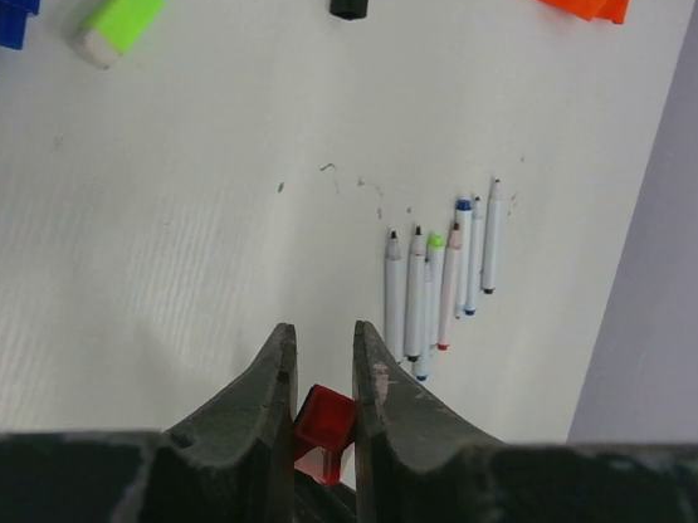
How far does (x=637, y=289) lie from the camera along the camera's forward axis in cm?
69.8

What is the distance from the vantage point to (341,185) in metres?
0.274

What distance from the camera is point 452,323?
0.374m

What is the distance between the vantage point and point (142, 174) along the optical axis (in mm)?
196

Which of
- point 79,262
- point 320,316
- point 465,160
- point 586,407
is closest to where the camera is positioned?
point 79,262

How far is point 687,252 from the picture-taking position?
26.20 inches

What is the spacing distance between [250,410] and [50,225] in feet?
0.423

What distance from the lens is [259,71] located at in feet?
0.734

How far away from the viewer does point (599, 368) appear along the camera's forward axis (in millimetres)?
716

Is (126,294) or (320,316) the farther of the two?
(320,316)

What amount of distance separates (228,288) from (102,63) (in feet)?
0.340

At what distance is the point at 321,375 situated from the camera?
0.295m

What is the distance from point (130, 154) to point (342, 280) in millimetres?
133

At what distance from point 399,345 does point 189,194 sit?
0.172 m

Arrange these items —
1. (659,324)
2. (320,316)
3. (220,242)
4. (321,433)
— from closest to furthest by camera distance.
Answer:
(321,433) → (220,242) → (320,316) → (659,324)

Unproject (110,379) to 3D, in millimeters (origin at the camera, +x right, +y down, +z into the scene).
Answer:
(-92, 45, 204)

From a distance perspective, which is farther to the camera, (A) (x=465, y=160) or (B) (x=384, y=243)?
(A) (x=465, y=160)

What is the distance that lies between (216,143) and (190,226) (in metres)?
0.035

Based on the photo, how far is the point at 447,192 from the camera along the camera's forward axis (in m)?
0.345

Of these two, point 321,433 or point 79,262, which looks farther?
point 79,262

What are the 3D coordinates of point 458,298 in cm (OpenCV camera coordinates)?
(7.5, 2.5, 37.5)

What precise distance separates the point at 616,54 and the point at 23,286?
514 millimetres

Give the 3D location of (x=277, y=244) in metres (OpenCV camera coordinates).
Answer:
(-0.033, -0.008, 0.252)
